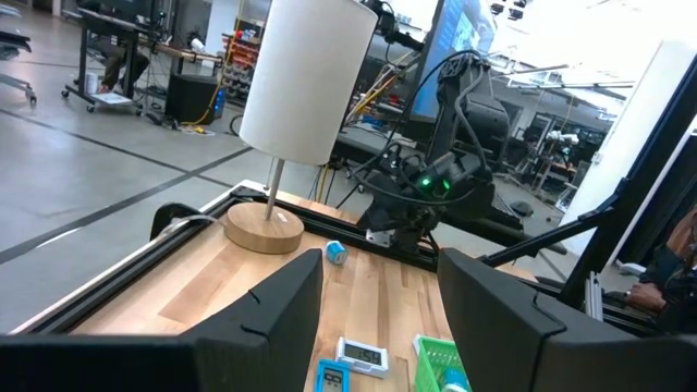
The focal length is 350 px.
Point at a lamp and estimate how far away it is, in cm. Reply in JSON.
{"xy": [318, 34], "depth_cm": 47.9}
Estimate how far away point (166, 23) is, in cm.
341.6
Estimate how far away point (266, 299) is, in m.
0.071
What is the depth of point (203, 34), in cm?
426.6
